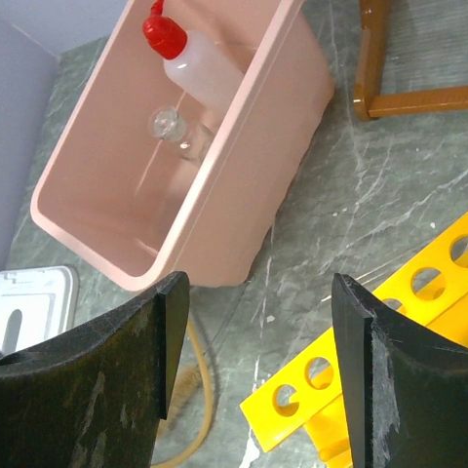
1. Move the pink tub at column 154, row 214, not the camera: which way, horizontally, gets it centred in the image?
right
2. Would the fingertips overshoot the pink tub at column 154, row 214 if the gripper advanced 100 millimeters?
no
